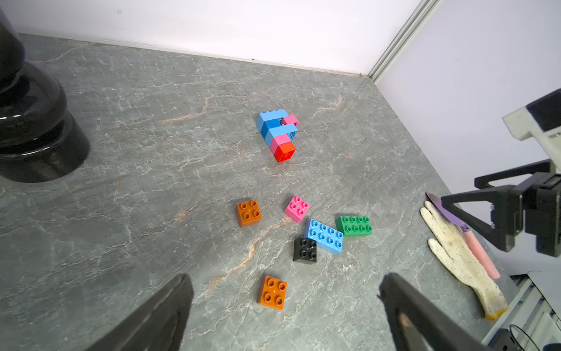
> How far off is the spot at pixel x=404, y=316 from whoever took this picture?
Close to 0.078 m.
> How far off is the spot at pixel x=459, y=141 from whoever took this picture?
Close to 0.579 m.
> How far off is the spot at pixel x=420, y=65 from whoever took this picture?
Close to 0.649 m.
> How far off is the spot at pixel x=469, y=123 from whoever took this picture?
Close to 0.560 m.
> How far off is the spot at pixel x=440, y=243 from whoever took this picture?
Close to 0.453 m.
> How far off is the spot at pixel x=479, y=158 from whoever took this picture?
Close to 0.550 m.
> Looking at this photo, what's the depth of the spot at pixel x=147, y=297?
It's roughly 0.232 m from the lens.
